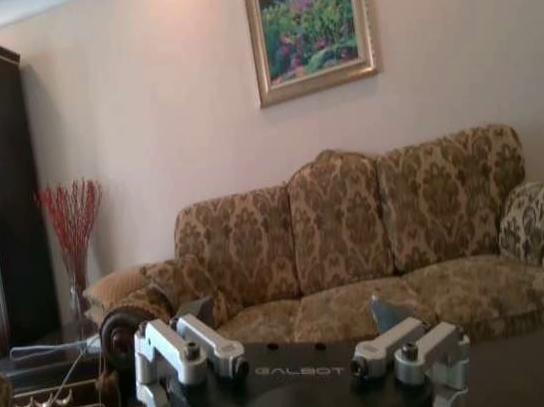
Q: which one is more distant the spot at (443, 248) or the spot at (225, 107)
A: the spot at (225, 107)
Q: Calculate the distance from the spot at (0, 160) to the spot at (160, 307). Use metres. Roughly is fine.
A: 1.6 m
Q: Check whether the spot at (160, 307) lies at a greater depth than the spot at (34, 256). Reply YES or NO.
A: NO
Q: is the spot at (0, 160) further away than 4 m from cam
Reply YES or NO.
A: NO
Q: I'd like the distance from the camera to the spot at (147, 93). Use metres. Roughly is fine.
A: 2.4 m
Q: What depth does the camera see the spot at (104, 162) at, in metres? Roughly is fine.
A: 2.4 m
